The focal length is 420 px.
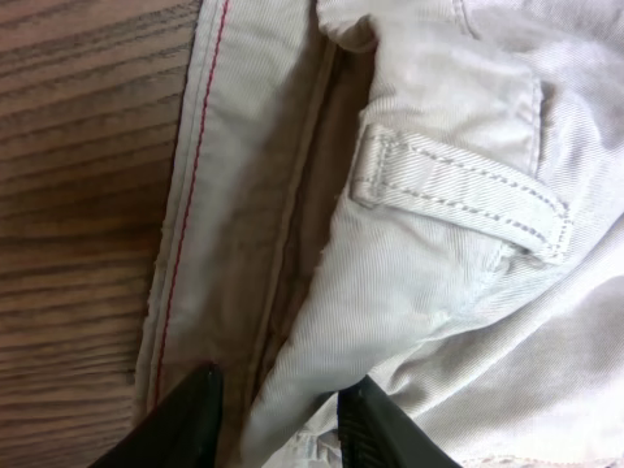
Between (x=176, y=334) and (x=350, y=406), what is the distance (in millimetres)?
71

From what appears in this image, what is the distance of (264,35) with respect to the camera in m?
0.123

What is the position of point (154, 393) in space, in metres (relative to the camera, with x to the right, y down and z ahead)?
(-0.052, 0.053, 0.136)

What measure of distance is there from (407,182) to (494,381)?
0.097 meters

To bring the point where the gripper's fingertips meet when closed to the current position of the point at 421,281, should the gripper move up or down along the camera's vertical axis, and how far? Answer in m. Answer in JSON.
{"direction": "up", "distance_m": 0.025}

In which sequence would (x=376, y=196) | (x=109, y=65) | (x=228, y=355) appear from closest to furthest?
(x=376, y=196)
(x=109, y=65)
(x=228, y=355)

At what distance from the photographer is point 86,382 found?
0.131 metres

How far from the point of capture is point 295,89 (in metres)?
0.127

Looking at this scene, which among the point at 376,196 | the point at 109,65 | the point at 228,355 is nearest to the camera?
the point at 376,196

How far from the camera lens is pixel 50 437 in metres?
0.131

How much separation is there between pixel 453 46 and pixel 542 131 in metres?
0.025

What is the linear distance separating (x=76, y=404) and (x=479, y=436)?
5.15 inches

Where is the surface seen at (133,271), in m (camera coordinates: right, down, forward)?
(-0.056, 0.012, 0.128)

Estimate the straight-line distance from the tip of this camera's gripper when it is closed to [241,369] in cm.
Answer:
4.9

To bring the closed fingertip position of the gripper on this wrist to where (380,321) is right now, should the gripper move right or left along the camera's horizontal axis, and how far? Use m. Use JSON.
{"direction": "right", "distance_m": 0.020}

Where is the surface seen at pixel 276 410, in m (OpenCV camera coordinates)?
(-0.008, 0.037, 0.089)

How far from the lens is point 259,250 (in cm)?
13.5

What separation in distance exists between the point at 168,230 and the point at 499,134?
0.094m

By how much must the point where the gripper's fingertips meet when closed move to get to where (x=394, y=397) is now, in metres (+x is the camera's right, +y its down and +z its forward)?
(0.034, 0.019, 0.044)

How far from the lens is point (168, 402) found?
0.231ft

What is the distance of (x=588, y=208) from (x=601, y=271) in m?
0.060

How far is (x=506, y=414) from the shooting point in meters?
0.139

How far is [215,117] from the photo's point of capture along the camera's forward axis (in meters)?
0.125

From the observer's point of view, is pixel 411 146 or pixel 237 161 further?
pixel 237 161

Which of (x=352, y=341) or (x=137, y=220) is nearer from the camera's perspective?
(x=352, y=341)

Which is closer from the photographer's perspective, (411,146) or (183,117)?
(411,146)

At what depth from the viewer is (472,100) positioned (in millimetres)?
81
